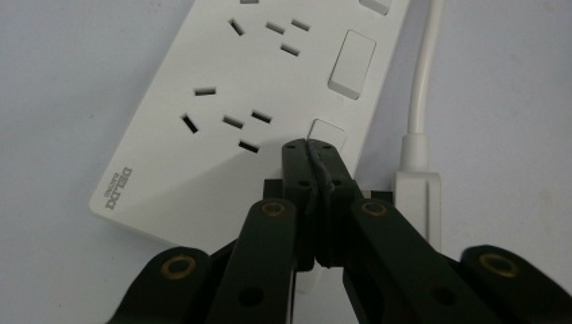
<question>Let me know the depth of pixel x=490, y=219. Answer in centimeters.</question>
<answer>15 centimeters or so.</answer>
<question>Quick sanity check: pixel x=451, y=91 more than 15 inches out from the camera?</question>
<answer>No</answer>
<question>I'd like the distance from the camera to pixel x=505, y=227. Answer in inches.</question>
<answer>The depth is 6 inches.</answer>
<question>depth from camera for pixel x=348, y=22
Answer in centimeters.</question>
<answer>That's 12 centimeters.</answer>
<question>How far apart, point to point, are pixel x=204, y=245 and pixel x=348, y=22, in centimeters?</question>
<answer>Just about 11 centimeters.</answer>
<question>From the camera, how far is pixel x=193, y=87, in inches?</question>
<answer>About 4 inches.</answer>
